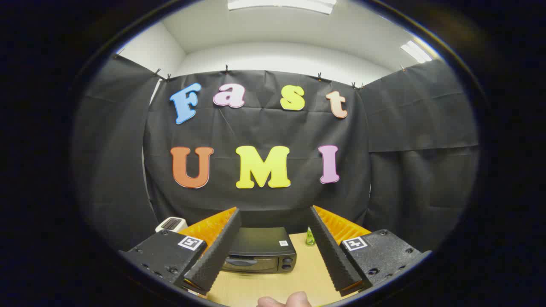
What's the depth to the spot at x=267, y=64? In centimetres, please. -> About 100.3 centimetres.
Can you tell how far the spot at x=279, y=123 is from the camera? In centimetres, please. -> 93.4 centimetres.
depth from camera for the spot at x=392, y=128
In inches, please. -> The depth is 30.6 inches.
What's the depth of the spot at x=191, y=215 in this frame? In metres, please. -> The spot at x=191, y=215 sits about 0.702 metres away.
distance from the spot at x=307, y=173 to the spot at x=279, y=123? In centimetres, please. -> About 44.2 centimetres.
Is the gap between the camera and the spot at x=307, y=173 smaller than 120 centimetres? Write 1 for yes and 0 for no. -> 1
